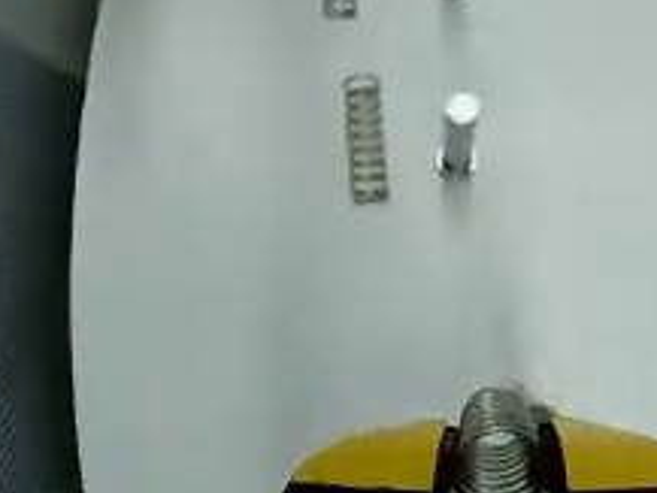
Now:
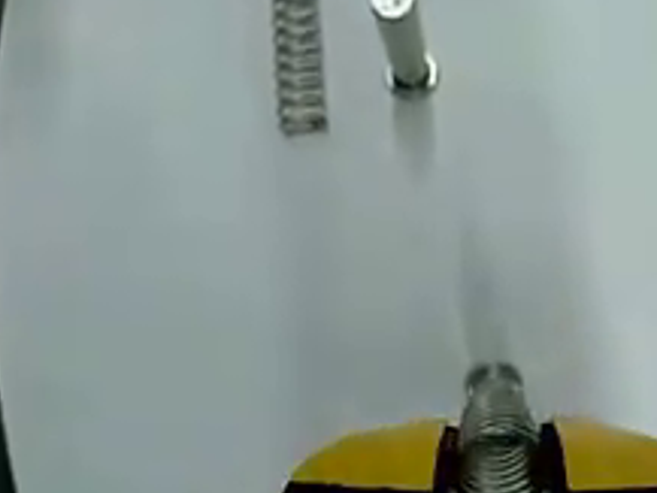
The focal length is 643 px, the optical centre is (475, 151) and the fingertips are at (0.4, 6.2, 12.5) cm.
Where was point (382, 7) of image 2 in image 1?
[454, 115]
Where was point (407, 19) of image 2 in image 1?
[470, 125]
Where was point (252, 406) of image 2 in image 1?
[313, 417]
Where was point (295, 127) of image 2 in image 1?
[364, 197]
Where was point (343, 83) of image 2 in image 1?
[400, 164]
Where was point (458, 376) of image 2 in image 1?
[485, 394]
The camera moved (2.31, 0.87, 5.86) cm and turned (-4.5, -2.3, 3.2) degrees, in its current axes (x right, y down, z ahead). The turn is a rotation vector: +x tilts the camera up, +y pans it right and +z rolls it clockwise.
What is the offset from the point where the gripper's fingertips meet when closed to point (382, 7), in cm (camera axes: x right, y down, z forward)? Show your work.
In image 1: (454, 115)
Lens distortion: small
With the camera's turn undone = (454, 115) rotated by (4.5, 2.3, -3.2) degrees = (476, 65)
Parallax in x = 476 - 382 = 94 px
Pixels from centre = 476 - 475 = 1 px
Depth = (focal length × move right - pixels from centre × move ahead) / parallax = (643 × 2.31 - 1 × 5.86) / 94 = (1485.33 - 5.86) / 94 = 1479.47 / 94 = 15.7 cm
Right of the camera = (x - centre x) × depth / focal length = (382 - 475) × 15.7 / 643 = -2.3 cm
Down from the camera = (y - centre y) × depth / focal length = (7 - 151) × 15.7 / 643 = -3.5 cm
Offset = (right, down, depth) - fingertips = (-2.3, -3.5, 15.7) - (0.4, 6.2, 12.5) = (-2.7, -9.7, 3.2) cm
If I closed now, would that point be between the fingertips? no
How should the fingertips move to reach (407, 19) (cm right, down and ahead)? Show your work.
In image 1: (470, 125)
Lens distortion: small
With the camera's turn undone = (470, 125) rotated by (4.5, 2.3, -3.2) degrees = (493, 74)
Parallax in x = 493 - 407 = 86 px
Pixels from centre = 493 - 475 = 18 px
Depth = (focal length × move right - pixels from centre × move ahead) / parallax = (643 × 2.31 - 18 × 5.86) / 86 = (1485.33 - 105.48) / 86 = 1379.85 / 86 = 16.0 cm
Right of the camera = (x - centre x) × depth / focal length = (407 - 475) × 16.0 / 643 = -1.7 cm
Down from the camera = (y - centre y) × depth / focal length = (19 - 151) × 16.0 / 643 = -3.3 cm
Offset = (right, down, depth) - fingertips = (-1.7, -3.3, 16.0) - (0.4, 6.2, 12.5) = (-2.1, -9.5, 3.5) cm
If I closed now, would that point be between the fingertips? no
